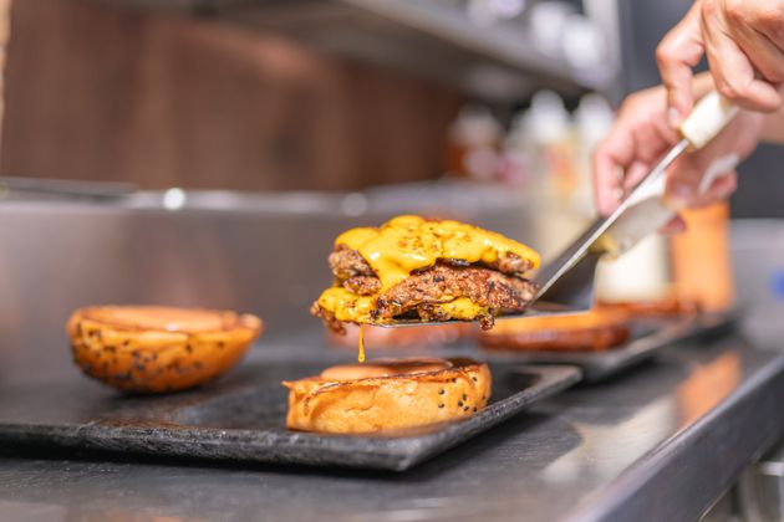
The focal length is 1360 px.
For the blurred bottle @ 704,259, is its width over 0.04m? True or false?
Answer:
true
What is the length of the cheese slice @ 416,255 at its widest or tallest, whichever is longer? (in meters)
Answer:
0.110
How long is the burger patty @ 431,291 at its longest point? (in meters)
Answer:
0.110
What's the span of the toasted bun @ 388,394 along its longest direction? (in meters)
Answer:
0.097
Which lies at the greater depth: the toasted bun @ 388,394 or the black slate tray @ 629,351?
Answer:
black slate tray
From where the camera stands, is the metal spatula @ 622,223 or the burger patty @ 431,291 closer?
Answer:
burger patty
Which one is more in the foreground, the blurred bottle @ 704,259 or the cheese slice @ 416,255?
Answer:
cheese slice
